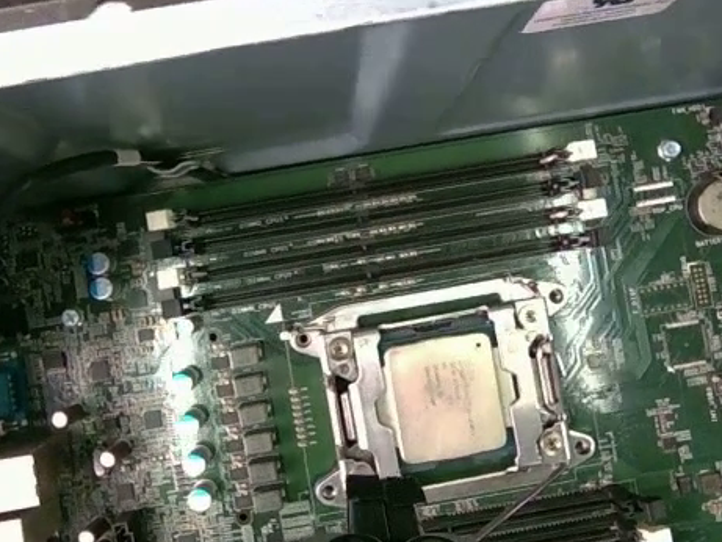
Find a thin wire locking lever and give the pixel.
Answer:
[520,503]

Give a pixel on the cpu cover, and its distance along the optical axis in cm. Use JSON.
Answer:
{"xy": [370, 409], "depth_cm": 22.1}

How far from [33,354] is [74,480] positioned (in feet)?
0.16

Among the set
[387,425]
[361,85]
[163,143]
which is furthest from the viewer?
[387,425]

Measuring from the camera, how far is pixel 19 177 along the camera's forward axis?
0.560 ft

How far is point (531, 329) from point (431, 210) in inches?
2.19

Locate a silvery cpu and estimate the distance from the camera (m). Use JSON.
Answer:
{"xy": [448, 393], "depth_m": 0.221}

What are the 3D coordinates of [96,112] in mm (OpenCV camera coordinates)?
(-63, -38, 142)

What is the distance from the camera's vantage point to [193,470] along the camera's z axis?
217 mm

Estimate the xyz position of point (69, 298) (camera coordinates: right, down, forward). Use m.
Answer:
(-0.107, 0.010, 0.222)

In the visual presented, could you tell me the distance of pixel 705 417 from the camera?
235mm

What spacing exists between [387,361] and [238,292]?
0.193 feet

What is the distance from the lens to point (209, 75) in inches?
5.32

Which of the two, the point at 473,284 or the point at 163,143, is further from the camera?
the point at 473,284

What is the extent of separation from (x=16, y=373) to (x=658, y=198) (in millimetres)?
244

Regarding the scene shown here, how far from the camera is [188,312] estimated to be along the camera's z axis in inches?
8.25

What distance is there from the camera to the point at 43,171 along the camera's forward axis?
16.4 cm

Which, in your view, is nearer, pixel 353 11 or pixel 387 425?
pixel 353 11

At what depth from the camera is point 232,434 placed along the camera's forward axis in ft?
0.74

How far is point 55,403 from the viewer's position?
22.2cm
